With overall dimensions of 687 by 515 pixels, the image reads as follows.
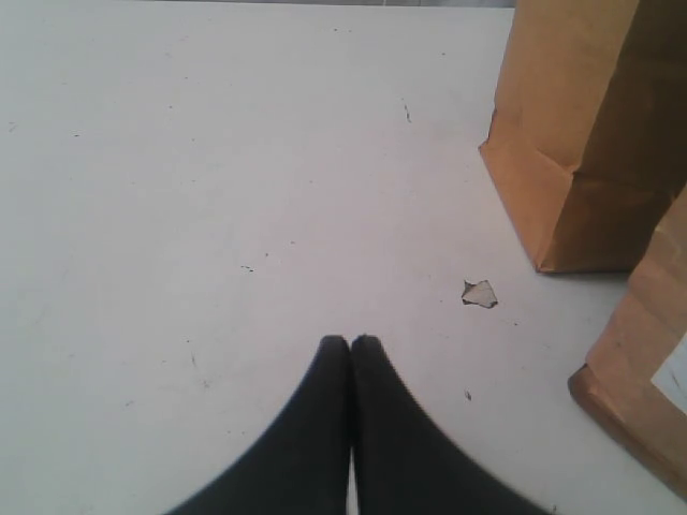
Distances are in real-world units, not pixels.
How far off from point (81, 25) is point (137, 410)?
1.683 feet

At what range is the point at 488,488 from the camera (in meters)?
0.064

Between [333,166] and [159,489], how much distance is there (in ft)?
0.831

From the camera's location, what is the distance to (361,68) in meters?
0.536

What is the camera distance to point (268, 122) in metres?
0.454

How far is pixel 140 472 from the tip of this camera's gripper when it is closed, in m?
0.158

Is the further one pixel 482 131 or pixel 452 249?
pixel 482 131

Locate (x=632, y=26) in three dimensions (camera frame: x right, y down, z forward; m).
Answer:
(0.118, -0.084, 0.217)

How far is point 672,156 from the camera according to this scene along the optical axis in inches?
9.93

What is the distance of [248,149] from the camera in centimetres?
42.2

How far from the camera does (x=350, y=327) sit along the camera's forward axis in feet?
0.955

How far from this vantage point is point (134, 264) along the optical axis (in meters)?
0.323

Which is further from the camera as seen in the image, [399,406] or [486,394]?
[486,394]

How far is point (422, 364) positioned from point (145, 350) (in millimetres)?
144

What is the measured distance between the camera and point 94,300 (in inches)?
11.87

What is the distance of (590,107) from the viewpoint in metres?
0.243

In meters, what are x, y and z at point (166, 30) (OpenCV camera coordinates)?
(-0.196, -0.228, 0.597)

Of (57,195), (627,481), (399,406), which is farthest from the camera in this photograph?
(57,195)

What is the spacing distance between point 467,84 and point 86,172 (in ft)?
1.139

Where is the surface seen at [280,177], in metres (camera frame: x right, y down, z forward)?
(-0.046, -0.042, 0.396)

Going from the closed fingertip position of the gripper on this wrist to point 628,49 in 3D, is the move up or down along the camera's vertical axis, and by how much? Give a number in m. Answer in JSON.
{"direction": "up", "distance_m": 0.109}

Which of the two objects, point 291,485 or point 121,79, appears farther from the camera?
point 121,79

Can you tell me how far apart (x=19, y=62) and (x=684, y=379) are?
0.597 metres

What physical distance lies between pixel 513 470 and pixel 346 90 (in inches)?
14.37

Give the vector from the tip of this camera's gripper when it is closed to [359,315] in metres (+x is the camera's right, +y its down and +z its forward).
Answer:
(0.008, 0.015, 0.178)

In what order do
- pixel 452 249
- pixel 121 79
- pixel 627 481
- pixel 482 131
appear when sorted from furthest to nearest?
pixel 121 79 > pixel 482 131 > pixel 452 249 > pixel 627 481

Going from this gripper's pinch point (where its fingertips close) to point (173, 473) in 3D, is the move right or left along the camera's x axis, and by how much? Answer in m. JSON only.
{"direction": "left", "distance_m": 0.074}
